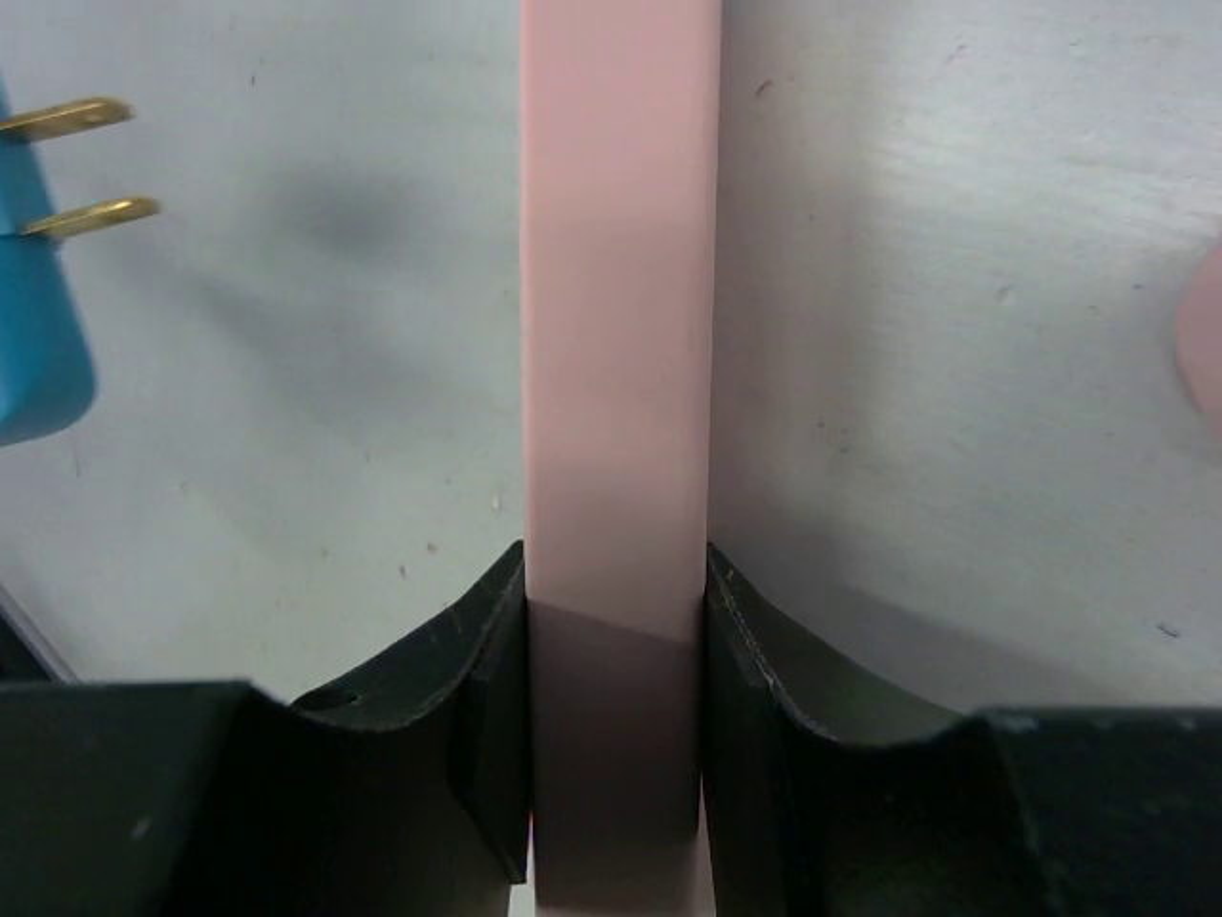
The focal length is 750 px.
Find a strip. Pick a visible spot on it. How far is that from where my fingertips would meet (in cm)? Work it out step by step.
Where the fingertips would meet: pixel (619, 561), depth ≈ 14.9 cm
Strip: pixel (617, 71), depth ≈ 9.6 cm
Ahead = object depth - fingertip depth = 9.6 - 14.9 = -5.3 cm
Right of the fingertips ≈ 0.0 cm
Down from the fingertips ≈ -6.9 cm
Total distance = √(ahead² + right² + down²) = √((-5.3)² + 0.0² + (-6.9)²) = 8.7 cm
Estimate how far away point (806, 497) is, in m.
0.14
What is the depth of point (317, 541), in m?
0.23
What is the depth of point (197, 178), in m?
0.24
